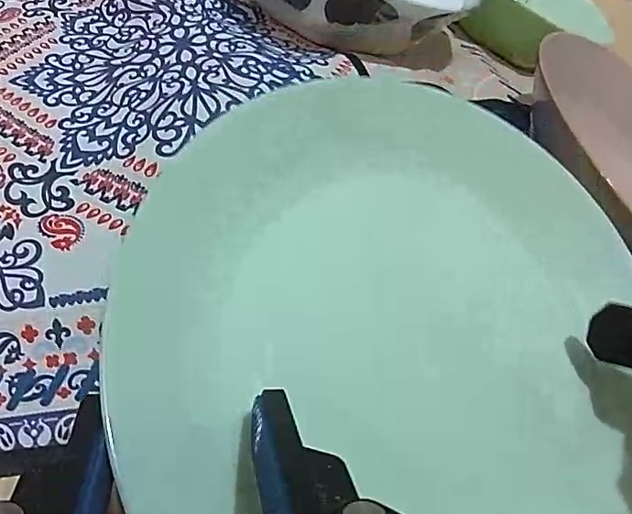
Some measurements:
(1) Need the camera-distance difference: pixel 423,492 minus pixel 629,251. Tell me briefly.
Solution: Approximately -0.066 m.
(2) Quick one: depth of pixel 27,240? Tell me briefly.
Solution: 0.165 m.
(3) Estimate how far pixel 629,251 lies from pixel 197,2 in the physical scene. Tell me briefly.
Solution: I'd say 0.220 m.
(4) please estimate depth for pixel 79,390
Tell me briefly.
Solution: Somewhere near 0.147 m.
